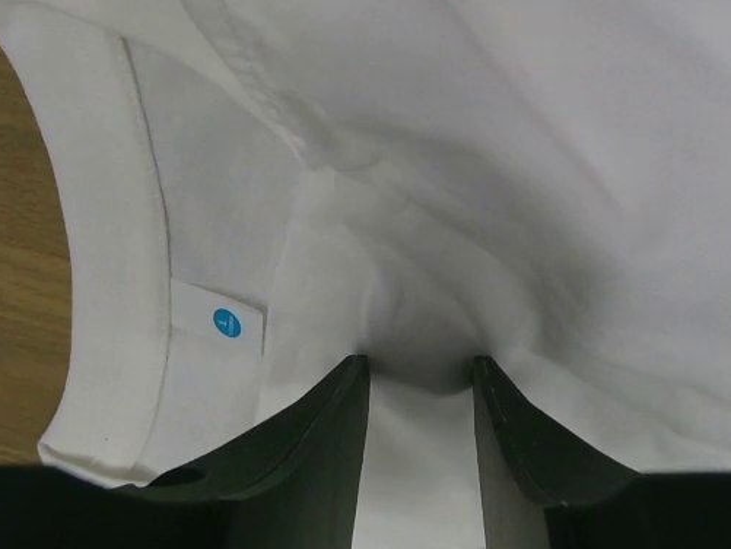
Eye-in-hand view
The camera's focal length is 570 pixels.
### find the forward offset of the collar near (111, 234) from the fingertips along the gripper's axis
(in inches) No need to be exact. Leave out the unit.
1

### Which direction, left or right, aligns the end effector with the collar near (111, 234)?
left

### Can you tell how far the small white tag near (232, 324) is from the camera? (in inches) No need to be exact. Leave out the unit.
6

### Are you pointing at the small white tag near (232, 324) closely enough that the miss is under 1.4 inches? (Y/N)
N

